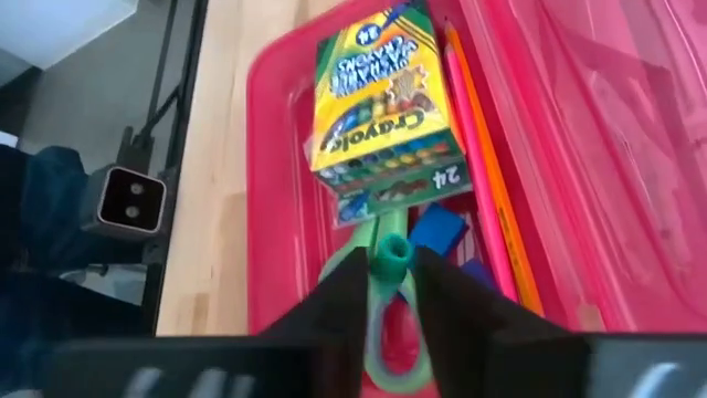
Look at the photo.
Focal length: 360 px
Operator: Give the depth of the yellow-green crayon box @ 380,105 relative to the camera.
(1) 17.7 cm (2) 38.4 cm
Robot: 1
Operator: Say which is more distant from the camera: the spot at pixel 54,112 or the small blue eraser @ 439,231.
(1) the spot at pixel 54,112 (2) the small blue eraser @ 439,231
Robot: 1
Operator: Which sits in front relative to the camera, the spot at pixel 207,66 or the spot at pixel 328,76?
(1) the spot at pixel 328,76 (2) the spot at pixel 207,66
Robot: 1
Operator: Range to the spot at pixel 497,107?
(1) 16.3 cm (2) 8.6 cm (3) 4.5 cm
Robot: 1
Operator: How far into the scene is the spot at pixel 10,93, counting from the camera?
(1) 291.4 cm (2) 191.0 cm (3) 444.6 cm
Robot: 1
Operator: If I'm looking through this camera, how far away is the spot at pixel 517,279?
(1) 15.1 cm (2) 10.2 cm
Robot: 1
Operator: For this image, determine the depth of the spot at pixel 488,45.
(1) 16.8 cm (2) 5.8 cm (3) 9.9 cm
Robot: 1
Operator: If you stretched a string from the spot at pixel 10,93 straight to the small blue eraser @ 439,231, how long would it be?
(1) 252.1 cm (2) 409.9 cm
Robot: 2
